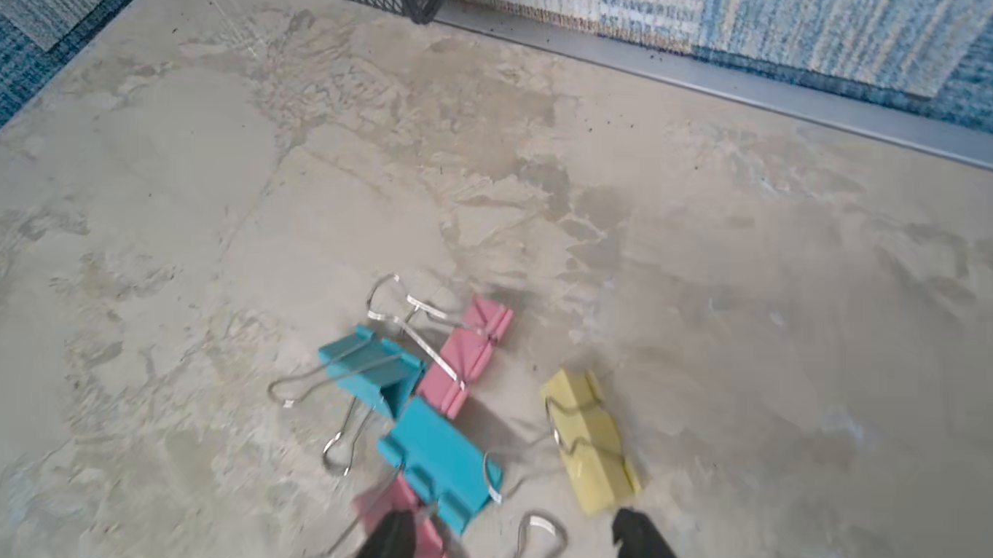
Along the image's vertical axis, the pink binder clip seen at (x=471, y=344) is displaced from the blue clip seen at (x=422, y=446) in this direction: up.
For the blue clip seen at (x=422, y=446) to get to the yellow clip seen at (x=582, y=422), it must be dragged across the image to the right.
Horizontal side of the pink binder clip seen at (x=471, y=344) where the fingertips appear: right
